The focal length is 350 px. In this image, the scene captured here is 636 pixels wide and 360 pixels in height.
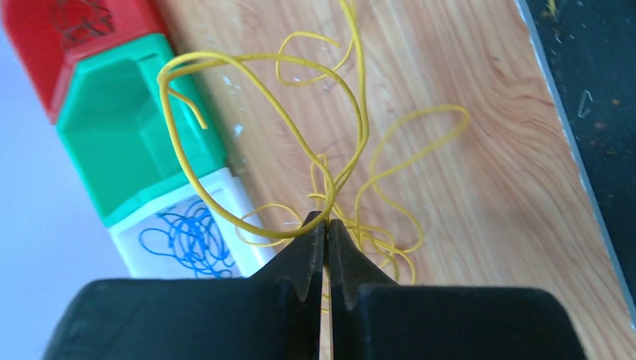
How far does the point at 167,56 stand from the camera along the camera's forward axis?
0.939 ft

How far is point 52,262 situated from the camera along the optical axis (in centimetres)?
58.1

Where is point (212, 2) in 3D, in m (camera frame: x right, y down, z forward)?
(-0.082, -0.139, 0.273)

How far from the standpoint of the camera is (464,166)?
0.19 metres

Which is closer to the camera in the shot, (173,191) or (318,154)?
(318,154)

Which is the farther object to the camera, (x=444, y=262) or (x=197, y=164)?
(x=197, y=164)

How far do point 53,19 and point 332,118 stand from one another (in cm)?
35.0

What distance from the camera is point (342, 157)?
24.4 centimetres

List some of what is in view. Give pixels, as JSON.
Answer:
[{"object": "yellow cable", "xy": [329, 195]}]

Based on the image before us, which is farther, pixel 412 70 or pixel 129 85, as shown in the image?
pixel 129 85

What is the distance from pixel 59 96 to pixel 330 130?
26.3cm

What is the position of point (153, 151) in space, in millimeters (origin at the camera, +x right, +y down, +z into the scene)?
(-195, -34, 418)

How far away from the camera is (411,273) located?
0.24 metres

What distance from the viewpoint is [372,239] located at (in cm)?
24.2

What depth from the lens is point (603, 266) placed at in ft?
0.54

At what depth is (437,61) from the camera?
182mm

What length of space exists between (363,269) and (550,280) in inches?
5.94

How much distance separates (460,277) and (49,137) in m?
0.70
